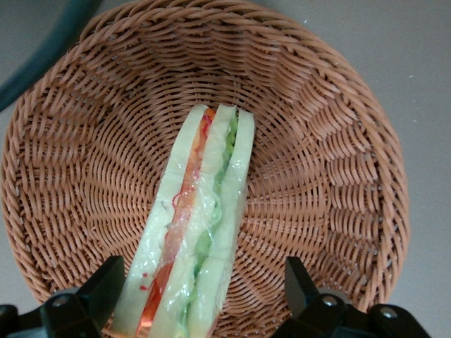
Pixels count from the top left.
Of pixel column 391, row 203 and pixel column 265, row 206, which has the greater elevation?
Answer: pixel column 391, row 203
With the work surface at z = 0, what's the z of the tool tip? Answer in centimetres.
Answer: 8.2 centimeters
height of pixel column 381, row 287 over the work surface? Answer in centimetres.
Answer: 5.6 centimeters
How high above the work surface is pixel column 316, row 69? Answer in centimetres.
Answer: 4.8 centimeters
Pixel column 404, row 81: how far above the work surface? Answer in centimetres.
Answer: 0.0 centimeters
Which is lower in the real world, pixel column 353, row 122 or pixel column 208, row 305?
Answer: pixel column 353, row 122
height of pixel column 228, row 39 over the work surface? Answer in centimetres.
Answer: 3.9 centimeters
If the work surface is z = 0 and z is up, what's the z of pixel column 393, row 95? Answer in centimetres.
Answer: 0.0 centimeters
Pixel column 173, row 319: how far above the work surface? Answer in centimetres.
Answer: 12.2 centimeters
